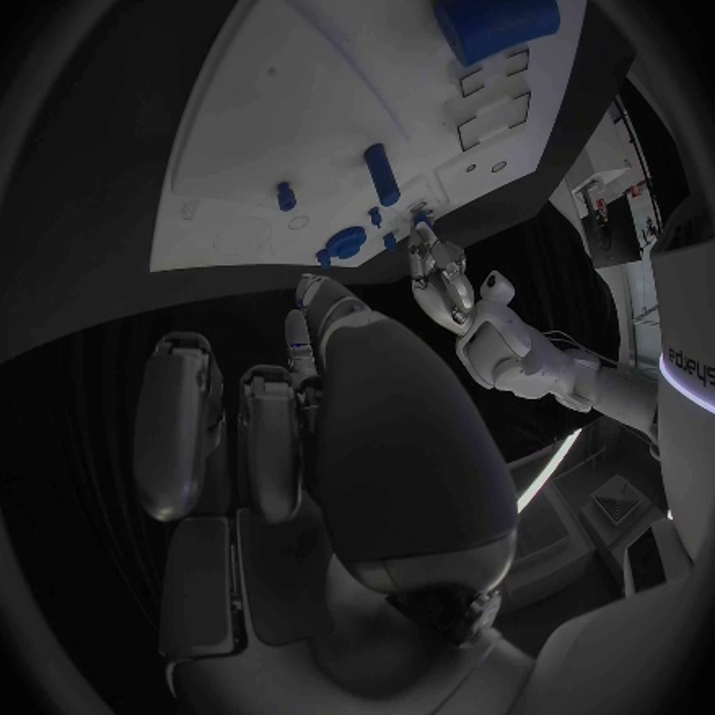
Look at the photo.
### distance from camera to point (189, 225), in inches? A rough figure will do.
5 in

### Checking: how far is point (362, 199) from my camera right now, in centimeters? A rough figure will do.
23 cm

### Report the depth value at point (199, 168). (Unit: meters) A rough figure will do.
0.09 m

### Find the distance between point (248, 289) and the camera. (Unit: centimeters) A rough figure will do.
34 cm

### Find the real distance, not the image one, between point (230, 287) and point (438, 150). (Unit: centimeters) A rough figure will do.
32 cm

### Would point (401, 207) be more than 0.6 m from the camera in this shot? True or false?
False

